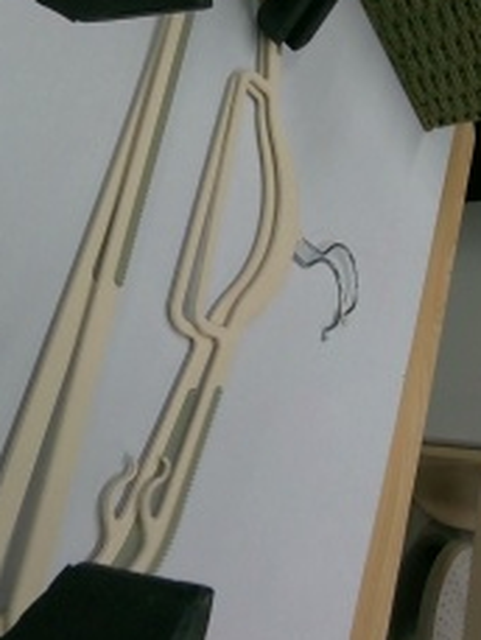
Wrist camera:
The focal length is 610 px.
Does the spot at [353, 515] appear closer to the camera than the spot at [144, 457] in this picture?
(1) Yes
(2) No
(2)
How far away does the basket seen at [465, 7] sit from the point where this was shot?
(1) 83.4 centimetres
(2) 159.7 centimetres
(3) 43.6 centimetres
(3)
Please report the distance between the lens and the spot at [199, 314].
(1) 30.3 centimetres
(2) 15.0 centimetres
(1)
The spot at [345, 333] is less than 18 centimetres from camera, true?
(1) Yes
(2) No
(2)
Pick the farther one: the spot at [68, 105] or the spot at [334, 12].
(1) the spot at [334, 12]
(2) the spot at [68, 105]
(1)
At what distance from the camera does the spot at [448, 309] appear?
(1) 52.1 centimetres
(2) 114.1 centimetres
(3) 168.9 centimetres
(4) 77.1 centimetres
(3)
